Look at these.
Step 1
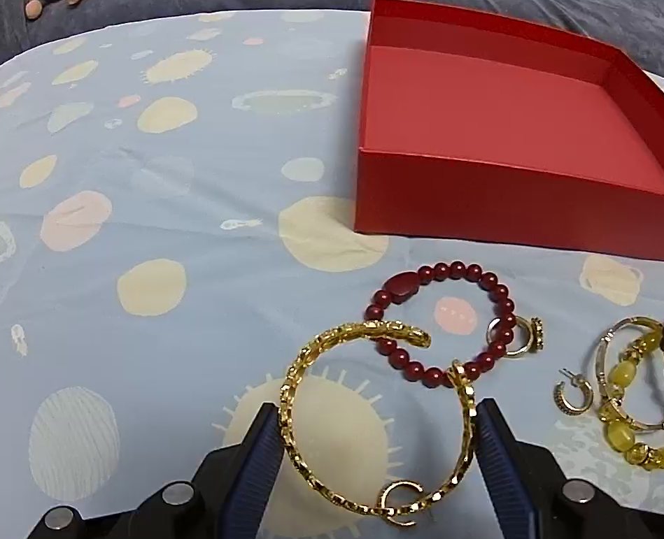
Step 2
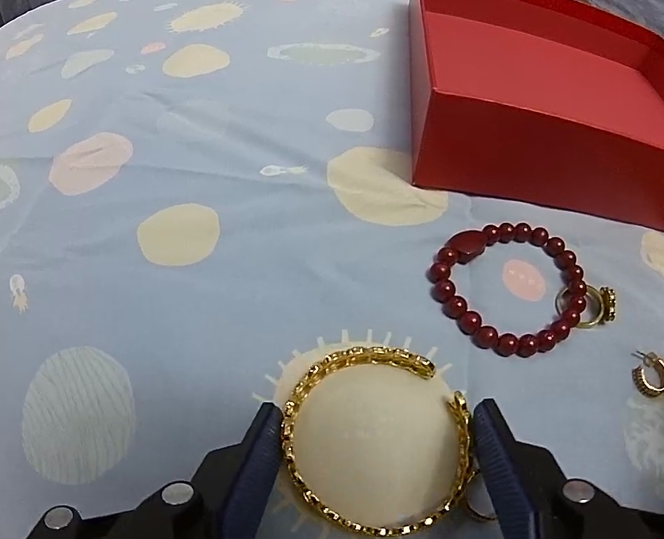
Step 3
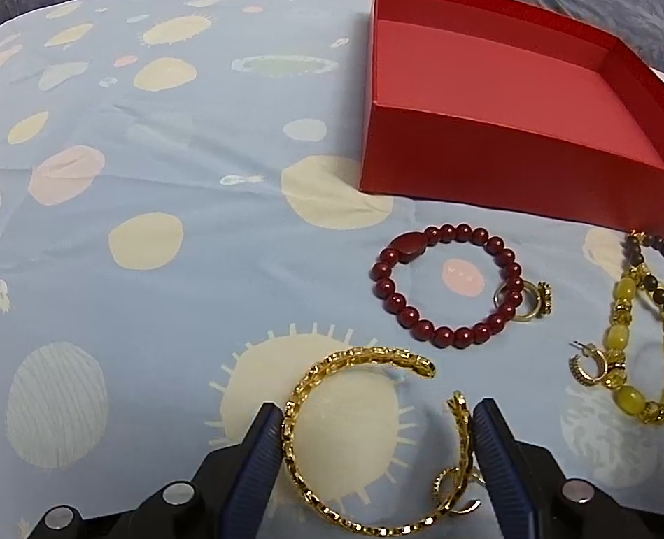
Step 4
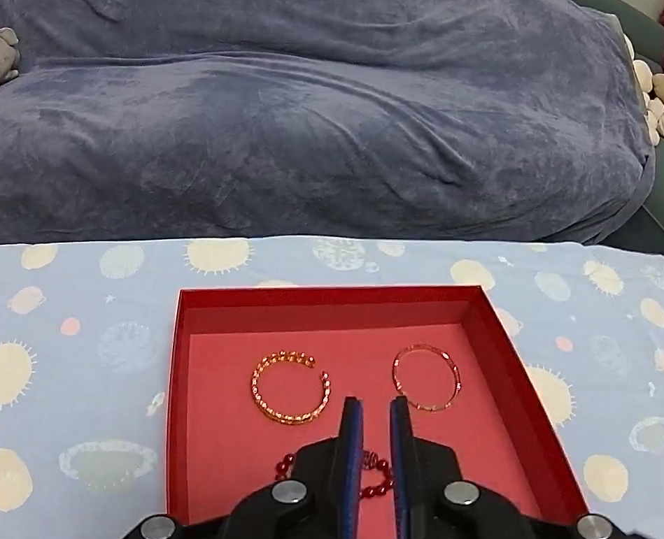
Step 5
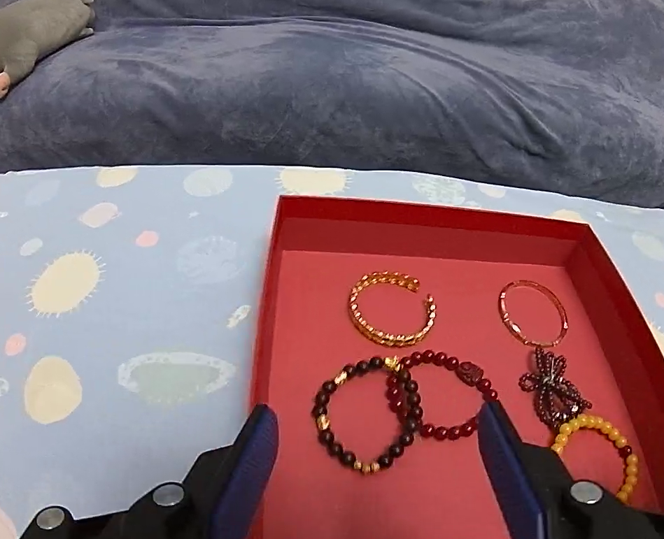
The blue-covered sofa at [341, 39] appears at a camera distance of 841 millimetres.
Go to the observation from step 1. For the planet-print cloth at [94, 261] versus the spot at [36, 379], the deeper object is the planet-print cloth at [94, 261].
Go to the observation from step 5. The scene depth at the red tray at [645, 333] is 222 millimetres.
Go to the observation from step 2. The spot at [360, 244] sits 163 millimetres from the camera.
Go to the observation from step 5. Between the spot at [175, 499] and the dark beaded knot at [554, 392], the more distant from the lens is the dark beaded knot at [554, 392].
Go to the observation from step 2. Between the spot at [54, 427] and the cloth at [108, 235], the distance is 81 millimetres.
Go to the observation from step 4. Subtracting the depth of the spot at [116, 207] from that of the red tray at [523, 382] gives -473 millimetres.
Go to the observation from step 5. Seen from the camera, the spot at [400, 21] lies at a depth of 975 millimetres.
